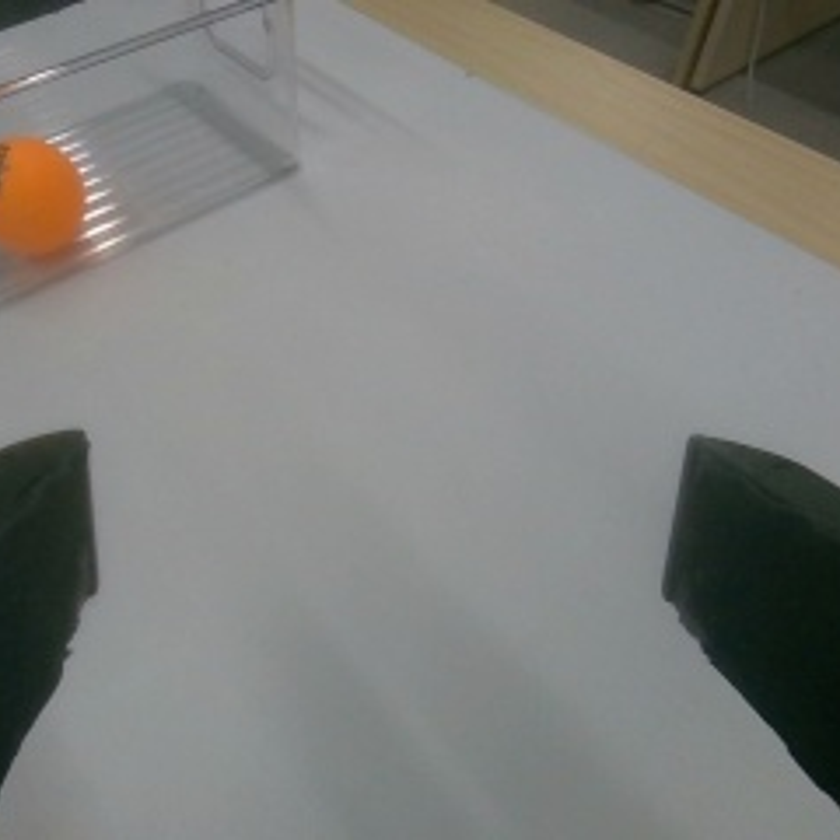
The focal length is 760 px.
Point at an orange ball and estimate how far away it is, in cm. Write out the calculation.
Position in the image: (26, 183)
Edges: (26, 138), (26, 253)
Size in pixels = 253 − 138 = 115 px
True size ≈ 3.9 cm
Distance = focal length × true size / size in pixels = 760 × 3.9 / 115 = 25.8 cm
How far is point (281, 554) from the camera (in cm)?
20.8
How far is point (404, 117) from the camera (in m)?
0.337
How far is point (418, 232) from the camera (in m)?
0.289
